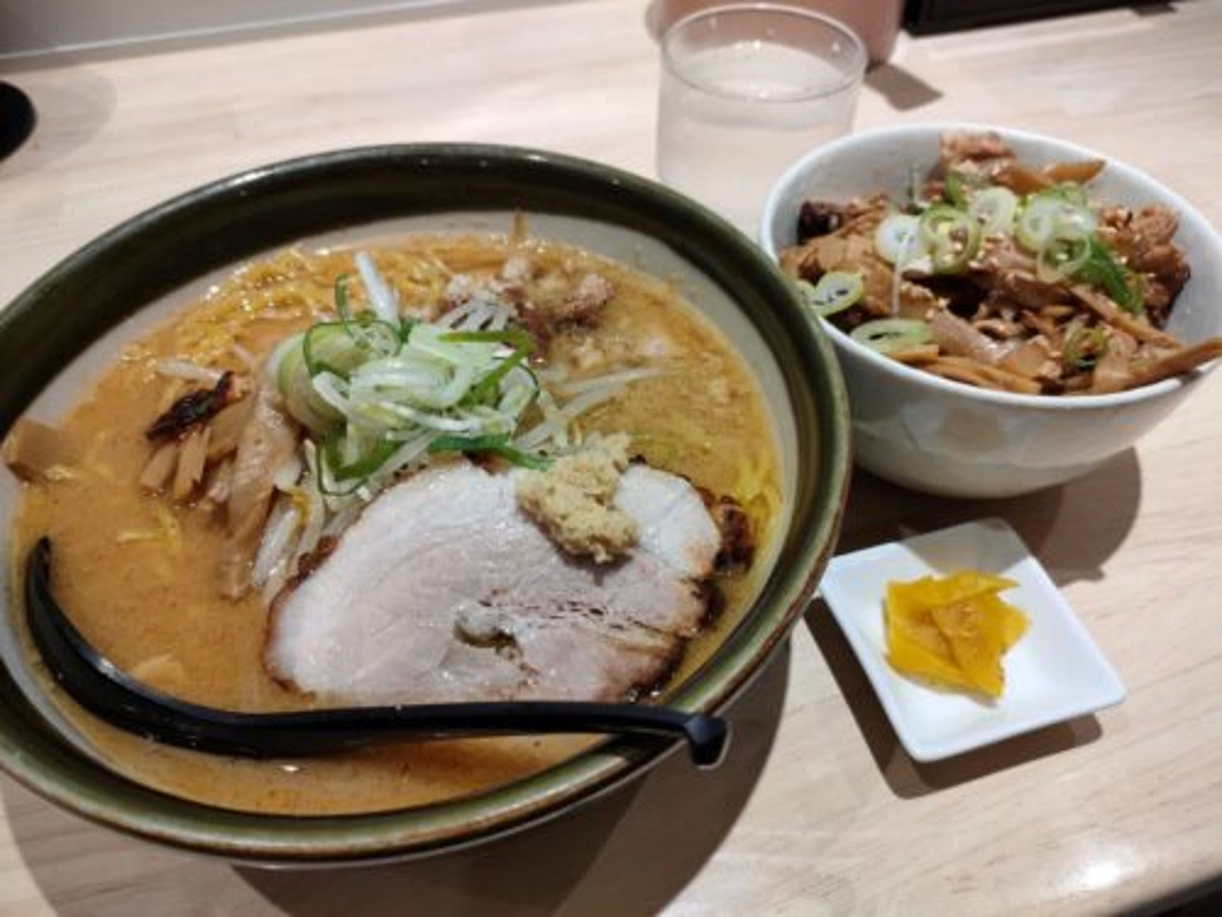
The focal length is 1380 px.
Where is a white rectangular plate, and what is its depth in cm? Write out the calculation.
Position in the image: (1030, 666)
Edges: (827, 570), (1118, 703)
Apparent span = sqrt((1118 - 827)**2 + (703 - 570)**2) = 320 px
True span ~ 8.0 cm
Distance = focal length * true span / apparent span = 1380 * 8.0 / 320 = 34.5 cm
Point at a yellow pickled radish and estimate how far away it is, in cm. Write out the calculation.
Position in the image: (954, 629)
Edges: (885, 617), (1017, 639)
Apparent span = sqrt((1017 - 885)**2 + (639 - 617)**2) = 134 px
True span ~ 3.4 cm
Distance = focal length * true span / apparent span = 1380 * 3.4 / 134 = 35.0 cm
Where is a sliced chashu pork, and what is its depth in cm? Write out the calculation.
Position in the image: (492, 597)
Edges: (272, 622), (712, 568)
Apparent span = sqrt((712 - 272)**2 + (622 - 568)**2) = 443 px
True span ~ 10.8 cm
Distance = focal length * true span / apparent span = 1380 * 10.8 / 443 = 33.6 cm
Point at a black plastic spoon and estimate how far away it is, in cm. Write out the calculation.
Position in the image: (318, 725)
Edges: (45, 661), (724, 754)
Apparent span = sqrt((724 - 45)**2 + (754 - 661)**2) = 685 px
True span ~ 15.3 cm
Distance = focal length * true span / apparent span = 1380 * 15.3 / 685 = 30.8 cm
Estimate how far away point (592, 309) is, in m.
0.412
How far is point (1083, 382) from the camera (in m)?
0.369
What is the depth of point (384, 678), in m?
0.326
